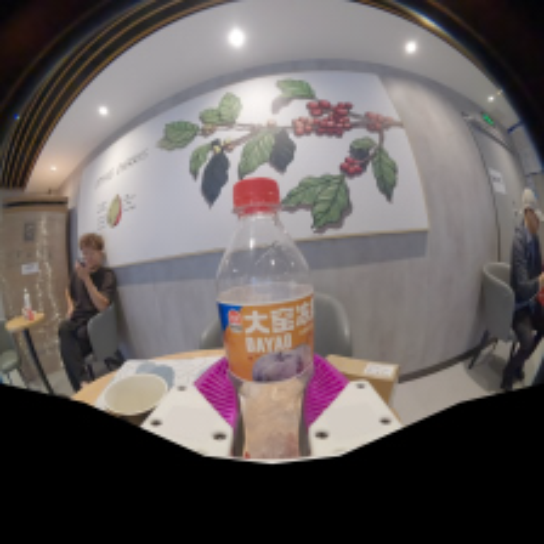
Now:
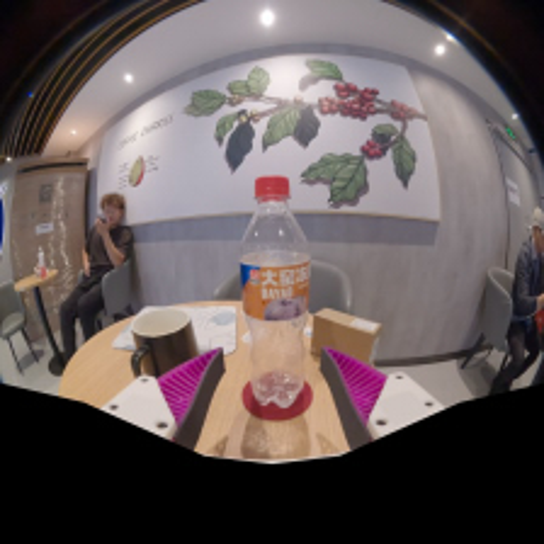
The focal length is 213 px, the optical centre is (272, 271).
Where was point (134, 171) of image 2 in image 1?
[112, 210]
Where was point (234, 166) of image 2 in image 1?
[211, 200]
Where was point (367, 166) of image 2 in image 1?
[348, 184]
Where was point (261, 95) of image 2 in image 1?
[233, 123]
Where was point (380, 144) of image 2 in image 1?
[359, 160]
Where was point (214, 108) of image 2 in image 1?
[188, 139]
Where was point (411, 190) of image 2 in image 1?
[396, 203]
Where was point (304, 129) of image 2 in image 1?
[280, 154]
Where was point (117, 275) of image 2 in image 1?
[103, 320]
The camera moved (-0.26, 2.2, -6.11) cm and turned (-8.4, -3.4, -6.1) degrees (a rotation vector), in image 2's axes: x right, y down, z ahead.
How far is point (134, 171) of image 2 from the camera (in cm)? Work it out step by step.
Match in image 1: (112, 210)
Lens distortion: too large to triangulate
Estimated depth ≈ 137.5 cm
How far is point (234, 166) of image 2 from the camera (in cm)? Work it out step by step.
Match in image 1: (211, 200)
Lens distortion: too large to triangulate
Estimated depth ≈ 117.5 cm
